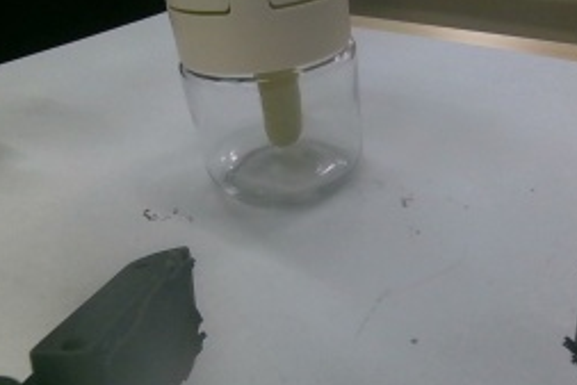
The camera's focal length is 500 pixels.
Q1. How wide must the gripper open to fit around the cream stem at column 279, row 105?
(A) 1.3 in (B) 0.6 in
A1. B

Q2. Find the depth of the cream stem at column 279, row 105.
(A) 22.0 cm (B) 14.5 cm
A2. A

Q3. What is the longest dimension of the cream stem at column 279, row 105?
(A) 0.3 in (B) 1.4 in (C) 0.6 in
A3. B

